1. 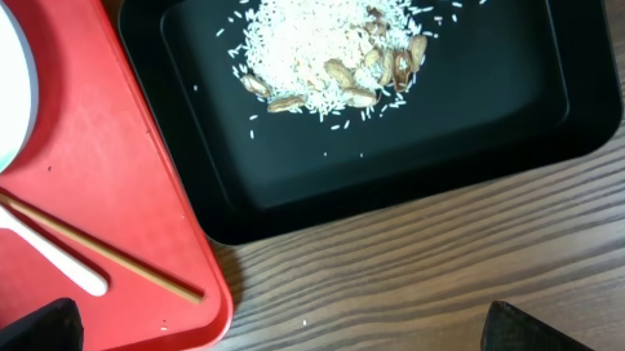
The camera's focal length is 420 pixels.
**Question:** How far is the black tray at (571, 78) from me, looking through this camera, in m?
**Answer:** The black tray at (571, 78) has a depth from the camera of 0.273 m.

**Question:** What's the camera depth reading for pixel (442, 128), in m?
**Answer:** The z-distance from the camera to pixel (442, 128) is 0.294 m.

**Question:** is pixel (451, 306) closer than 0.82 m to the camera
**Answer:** Yes.

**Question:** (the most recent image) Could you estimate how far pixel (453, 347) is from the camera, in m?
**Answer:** The distance from the camera to pixel (453, 347) is 0.344 m.

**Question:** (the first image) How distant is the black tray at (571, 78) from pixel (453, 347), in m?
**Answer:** Straight-line distance, pixel (453, 347) to the black tray at (571, 78): 0.217 m.

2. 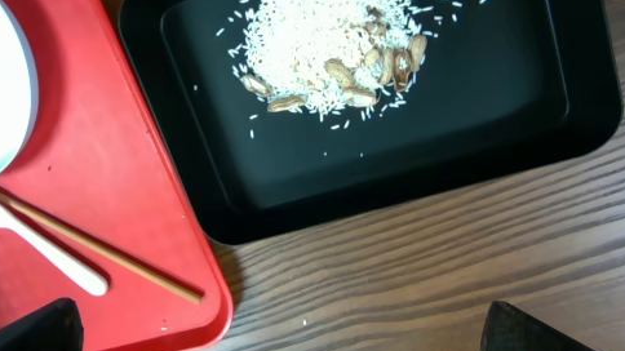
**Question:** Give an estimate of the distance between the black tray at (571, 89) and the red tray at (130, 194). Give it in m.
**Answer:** From the black tray at (571, 89) to the red tray at (130, 194) it is 0.329 m.

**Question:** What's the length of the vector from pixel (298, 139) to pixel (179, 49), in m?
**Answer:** Measured in 3D, the distance from pixel (298, 139) to pixel (179, 49) is 0.110 m.

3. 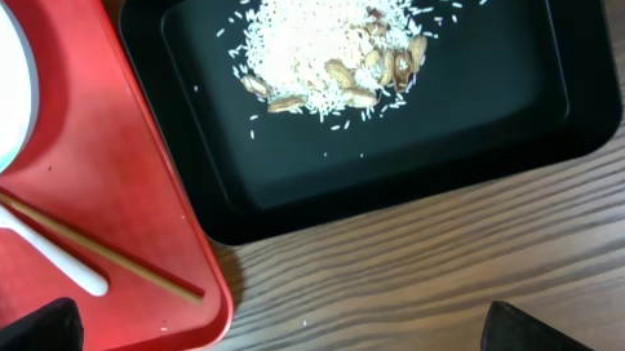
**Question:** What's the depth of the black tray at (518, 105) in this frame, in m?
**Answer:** From the viewpoint of this photo, the black tray at (518, 105) is 0.285 m away.

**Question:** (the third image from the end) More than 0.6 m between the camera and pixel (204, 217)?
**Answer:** No.

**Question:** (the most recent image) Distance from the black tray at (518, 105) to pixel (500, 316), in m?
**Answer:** Measured in 3D, the distance from pixel (500, 316) to the black tray at (518, 105) is 0.228 m.

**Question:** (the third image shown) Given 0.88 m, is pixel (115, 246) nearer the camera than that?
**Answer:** Yes.

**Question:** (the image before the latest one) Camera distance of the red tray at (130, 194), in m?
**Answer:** The red tray at (130, 194) lies at roughly 0.339 m from the camera.

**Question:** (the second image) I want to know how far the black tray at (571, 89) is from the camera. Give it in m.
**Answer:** The distance from the camera to the black tray at (571, 89) is 0.276 m.

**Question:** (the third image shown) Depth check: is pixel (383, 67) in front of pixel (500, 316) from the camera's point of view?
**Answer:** No.

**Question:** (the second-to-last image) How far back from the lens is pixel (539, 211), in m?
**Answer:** As far as I can tell, pixel (539, 211) is 0.305 m from the camera.

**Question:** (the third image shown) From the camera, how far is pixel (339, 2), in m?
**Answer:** Pixel (339, 2) appears at a camera distance of 0.274 m.

